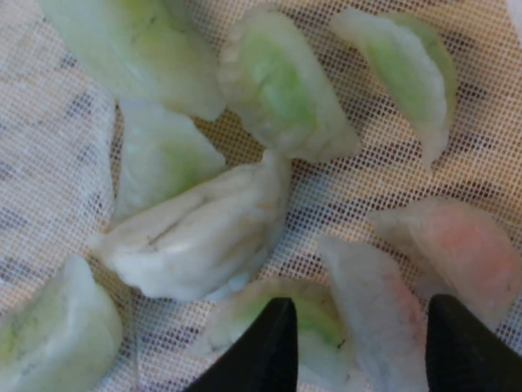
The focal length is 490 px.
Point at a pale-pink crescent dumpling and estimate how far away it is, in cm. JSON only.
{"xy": [384, 311], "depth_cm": 12.3}
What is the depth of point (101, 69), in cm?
12.8
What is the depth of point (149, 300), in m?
0.142
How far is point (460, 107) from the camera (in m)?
0.140
